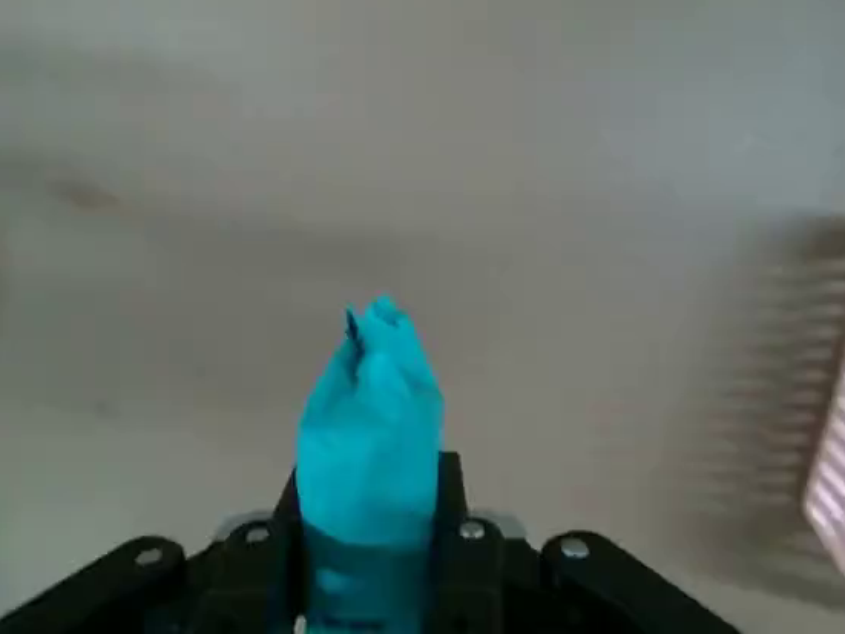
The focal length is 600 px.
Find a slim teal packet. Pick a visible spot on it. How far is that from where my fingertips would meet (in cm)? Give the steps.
Where the fingertips would meet: pixel (383, 476), depth: about 15.6 cm
Slim teal packet: pixel (374, 410), depth: about 12.3 cm
Forward = object depth - fingertip depth = 12.3 - 15.6 = -3.3 cm
Right of the fingertips: about 0.0 cm
Down from the fingertips: about -2.5 cm
Straight-line distance = sqrt(forward^2 + right^2 + down^2) = sqrt((-3.3)^2 + 0.0^2 + (-2.5)^2) = 4.1 cm
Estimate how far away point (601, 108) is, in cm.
44.3
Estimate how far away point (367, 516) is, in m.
0.118
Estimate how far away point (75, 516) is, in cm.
59.8
